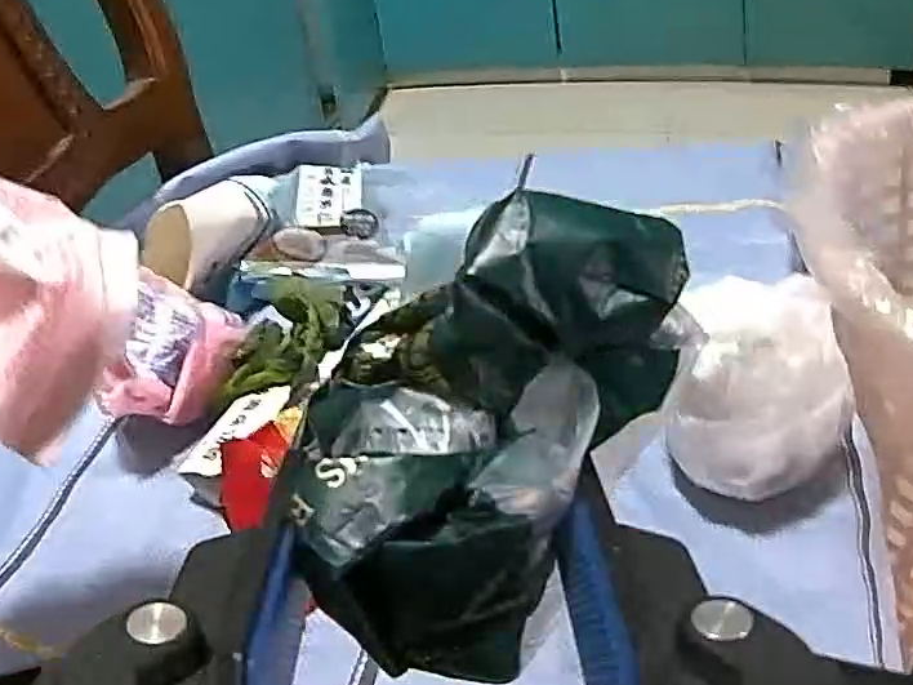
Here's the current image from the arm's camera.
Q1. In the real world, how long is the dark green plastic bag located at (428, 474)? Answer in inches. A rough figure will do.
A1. 3 in

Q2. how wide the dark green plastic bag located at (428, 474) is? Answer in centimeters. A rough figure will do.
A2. 4 cm

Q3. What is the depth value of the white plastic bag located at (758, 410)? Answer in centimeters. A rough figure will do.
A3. 23 cm

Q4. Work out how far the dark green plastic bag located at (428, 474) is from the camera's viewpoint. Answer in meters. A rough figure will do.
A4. 0.10 m

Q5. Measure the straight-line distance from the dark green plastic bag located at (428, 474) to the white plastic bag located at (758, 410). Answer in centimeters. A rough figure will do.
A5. 17 cm

